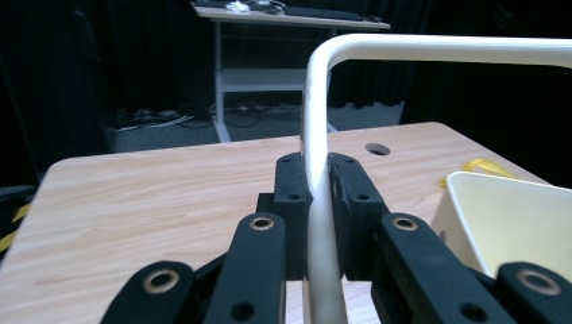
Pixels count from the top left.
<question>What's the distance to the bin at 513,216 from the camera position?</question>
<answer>Approximately 0.267m.</answer>
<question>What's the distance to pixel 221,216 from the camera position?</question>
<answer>Approximately 0.381m.</answer>
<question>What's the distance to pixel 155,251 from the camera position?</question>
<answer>Approximately 0.325m.</answer>
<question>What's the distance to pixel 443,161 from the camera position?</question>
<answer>Approximately 0.562m.</answer>
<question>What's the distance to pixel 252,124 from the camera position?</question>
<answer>Approximately 1.983m.</answer>
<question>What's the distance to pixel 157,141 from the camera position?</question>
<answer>Approximately 1.708m.</answer>
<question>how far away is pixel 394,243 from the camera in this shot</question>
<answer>Approximately 0.062m.</answer>
